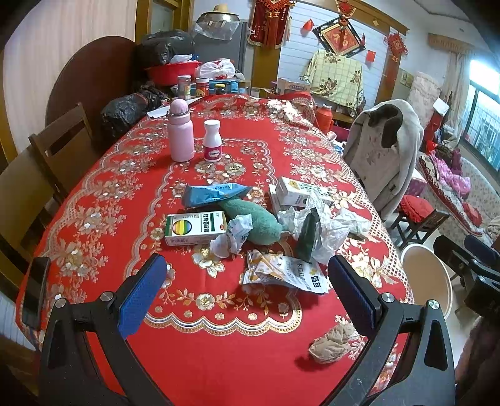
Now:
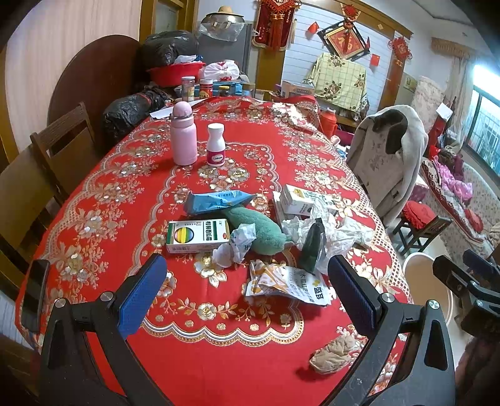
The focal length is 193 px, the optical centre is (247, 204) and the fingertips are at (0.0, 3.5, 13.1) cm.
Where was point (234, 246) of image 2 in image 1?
[231, 236]
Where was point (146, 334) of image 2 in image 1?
[145, 326]
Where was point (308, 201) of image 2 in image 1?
[304, 192]
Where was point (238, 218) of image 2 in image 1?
[235, 210]
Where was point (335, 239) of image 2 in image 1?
[331, 228]
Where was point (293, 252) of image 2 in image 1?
[289, 242]
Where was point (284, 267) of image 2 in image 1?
[281, 257]
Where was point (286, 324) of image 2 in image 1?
[284, 313]
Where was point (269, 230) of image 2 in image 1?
[266, 220]
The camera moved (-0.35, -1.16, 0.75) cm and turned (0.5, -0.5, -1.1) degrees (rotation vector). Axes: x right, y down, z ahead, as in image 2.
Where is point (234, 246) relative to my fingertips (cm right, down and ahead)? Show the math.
Match in image 1: (231, 236)
Lens distortion: small
With the camera's turn undone = (231, 236) rotated by (-0.5, 0.5, 1.1) degrees = (232, 237)
Parallax in y = 237 - 246 = -9 px, too small to triangulate
Depth ≈ 28.2 cm
Right of the camera ≈ -1.9 cm
Down from the camera ≈ 6.3 cm
Offset = (right, down, depth) - fingertips = (-1.9, 6.3, 28.2) - (0.0, 3.5, 13.1) = (-1.9, 2.8, 15.1) cm
Between the fingers? no
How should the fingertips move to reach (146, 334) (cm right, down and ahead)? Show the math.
Match in image 1: (145, 326)
Lens distortion: too large to triangulate
Depth ≈ 19.7 cm
Right of the camera ≈ -14.2 cm
Down from the camera ≈ 18.3 cm
Offset = (right, down, depth) - fingertips = (-14.2, 18.3, 19.7) - (0.0, 3.5, 13.1) = (-14.2, 14.8, 6.6) cm
Between the fingers? no
